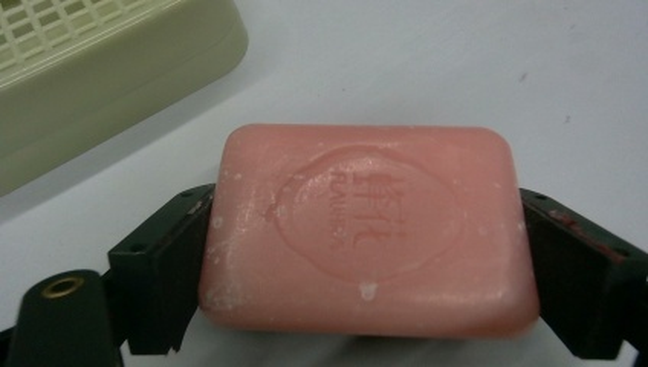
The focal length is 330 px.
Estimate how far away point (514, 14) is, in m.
0.140
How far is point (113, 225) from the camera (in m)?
0.108
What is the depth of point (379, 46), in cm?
13.5
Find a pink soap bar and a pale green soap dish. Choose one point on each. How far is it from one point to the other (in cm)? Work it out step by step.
Pink soap bar: pixel (367, 243), depth ≈ 6.9 cm
Pale green soap dish: pixel (104, 58), depth ≈ 10.0 cm
Offset across the image ≈ 9.1 cm
Depth offset = 10.0 − 6.9 = 3.1 cm
Total distance = √(offset across the image² + depth offset²) = √(9.1² + 3.1²) = 9.6 cm
